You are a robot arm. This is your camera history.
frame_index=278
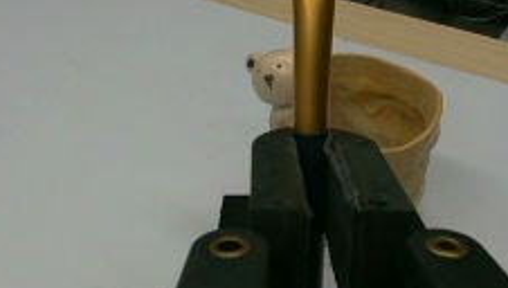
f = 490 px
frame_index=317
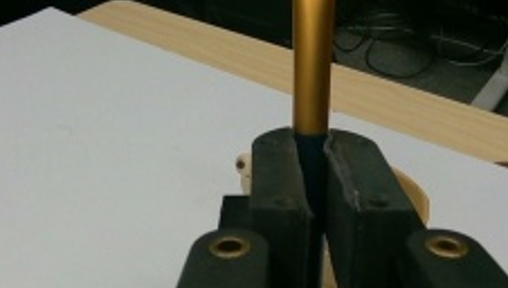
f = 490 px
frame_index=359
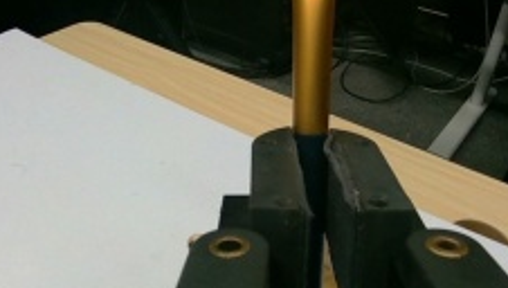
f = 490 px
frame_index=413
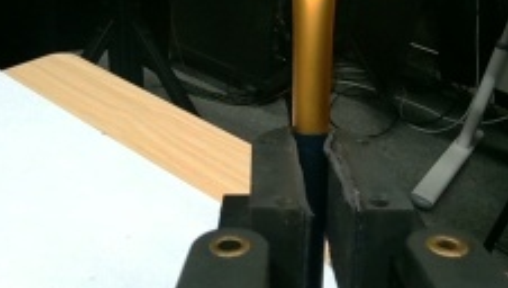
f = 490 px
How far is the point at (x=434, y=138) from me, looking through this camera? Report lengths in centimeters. 170.9 centimetres
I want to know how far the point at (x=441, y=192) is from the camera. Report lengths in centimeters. 143.5 centimetres
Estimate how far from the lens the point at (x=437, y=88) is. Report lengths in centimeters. 198.7 centimetres
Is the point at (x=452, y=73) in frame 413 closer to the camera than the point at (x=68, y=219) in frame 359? no
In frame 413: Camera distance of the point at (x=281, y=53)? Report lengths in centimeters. 165.8 centimetres
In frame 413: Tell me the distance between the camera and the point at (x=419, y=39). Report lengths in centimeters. 192.6 centimetres
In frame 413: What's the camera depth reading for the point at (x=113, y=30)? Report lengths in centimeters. 150.1 centimetres
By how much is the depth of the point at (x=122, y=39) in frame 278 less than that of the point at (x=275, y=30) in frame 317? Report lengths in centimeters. 132.6 centimetres
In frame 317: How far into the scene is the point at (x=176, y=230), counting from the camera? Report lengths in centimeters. 31.7 centimetres
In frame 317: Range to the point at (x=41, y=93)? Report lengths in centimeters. 45.4 centimetres
